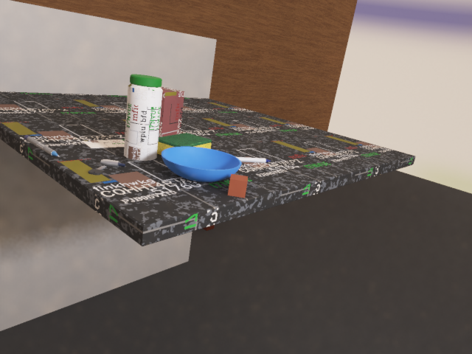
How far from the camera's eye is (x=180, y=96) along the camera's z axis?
828 mm

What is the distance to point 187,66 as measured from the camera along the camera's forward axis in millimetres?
1637

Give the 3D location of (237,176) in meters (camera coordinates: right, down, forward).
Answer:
(0.003, -0.001, 0.616)

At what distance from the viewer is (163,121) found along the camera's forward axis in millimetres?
790

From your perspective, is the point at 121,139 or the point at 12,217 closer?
the point at 121,139

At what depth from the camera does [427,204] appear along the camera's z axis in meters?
3.667

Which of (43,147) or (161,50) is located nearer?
(43,147)

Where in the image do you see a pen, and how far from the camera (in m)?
(40, 146), 0.679 m

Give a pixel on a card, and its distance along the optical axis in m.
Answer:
[105,143], 0.783 m

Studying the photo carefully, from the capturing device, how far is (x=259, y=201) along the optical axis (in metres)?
0.632

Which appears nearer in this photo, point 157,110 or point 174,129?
point 157,110

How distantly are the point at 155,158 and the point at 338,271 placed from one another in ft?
5.745

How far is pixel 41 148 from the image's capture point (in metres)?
0.678

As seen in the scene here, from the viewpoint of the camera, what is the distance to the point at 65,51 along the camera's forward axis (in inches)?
49.40

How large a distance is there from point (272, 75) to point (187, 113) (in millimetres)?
3223

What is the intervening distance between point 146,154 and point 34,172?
813mm

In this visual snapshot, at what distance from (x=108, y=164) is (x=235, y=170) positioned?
21.7 cm

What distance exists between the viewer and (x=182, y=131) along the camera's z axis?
100.6 cm

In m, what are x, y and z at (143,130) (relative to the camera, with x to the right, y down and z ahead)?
(-0.165, -0.082, 0.675)
